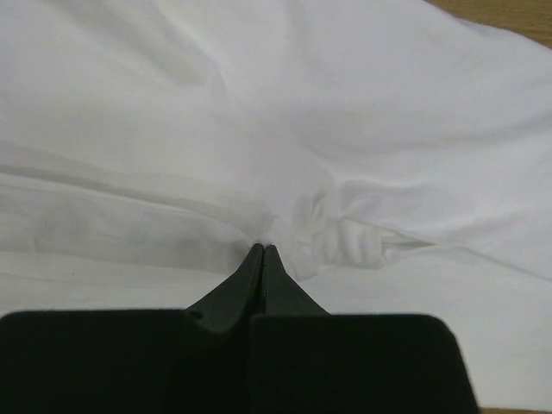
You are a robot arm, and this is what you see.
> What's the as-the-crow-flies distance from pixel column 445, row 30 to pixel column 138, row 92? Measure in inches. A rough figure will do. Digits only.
6
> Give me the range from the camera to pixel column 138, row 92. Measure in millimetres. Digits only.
163
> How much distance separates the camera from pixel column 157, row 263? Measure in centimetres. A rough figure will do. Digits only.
18
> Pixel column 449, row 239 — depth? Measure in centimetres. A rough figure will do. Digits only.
21
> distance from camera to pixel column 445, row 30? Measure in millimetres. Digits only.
176
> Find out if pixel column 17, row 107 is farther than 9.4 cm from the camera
Yep.
